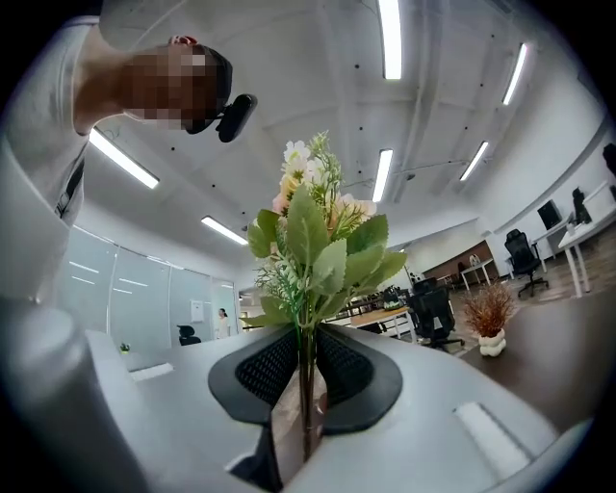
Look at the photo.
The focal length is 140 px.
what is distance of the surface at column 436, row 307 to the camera 4.3 ft
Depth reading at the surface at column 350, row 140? 7.1 ft
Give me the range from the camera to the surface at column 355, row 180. 10.1 ft
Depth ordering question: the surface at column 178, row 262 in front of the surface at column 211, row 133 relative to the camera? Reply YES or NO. NO
